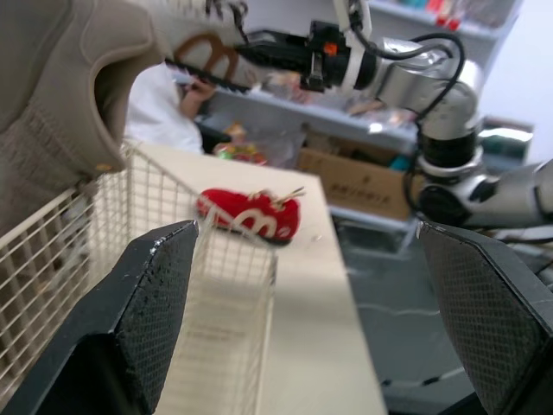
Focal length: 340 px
What's the depth of pixel [251, 61] in this frame in metres? Leave out the unit. -> 0.344
Along the viewing direction, how far away is pixel [76, 114] in metres? Leave out the unit. -> 0.177
Depth estimate for pixel [43, 261], please. (in metres) Leave out the unit. -> 0.207
Does pixel [15, 47] fall at a range of less than 0.09 metres from the camera? -> Nope.
Estimate how far from the lens pixel [519, 396] is. (in metres) Leave out the unit. -> 0.061
